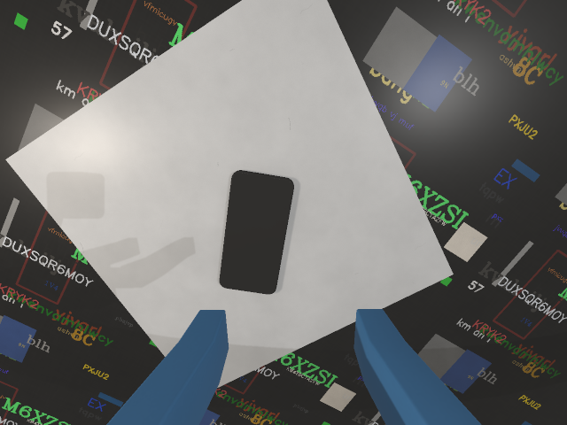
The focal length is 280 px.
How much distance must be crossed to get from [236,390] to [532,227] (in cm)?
42.0

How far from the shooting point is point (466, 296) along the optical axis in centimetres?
35.0

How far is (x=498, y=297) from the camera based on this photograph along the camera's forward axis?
351mm

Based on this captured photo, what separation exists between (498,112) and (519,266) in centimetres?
18.3

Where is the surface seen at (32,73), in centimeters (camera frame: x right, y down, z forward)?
(-25.3, -14.0, 28.6)

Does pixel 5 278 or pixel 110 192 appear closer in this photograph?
pixel 110 192

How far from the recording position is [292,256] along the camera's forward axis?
1.104 ft

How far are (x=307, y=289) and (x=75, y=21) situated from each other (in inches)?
14.54

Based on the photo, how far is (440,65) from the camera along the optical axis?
0.285 m

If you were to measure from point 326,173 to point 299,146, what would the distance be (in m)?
0.041

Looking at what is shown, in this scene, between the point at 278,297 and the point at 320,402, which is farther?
the point at 320,402

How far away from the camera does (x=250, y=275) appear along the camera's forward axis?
0.334 meters

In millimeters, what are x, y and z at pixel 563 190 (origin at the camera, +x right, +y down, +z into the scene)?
(313, -24, 317)

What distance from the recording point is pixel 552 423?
0.402 metres

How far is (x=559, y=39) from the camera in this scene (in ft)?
0.916

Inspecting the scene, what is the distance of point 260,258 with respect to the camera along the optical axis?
32.8cm
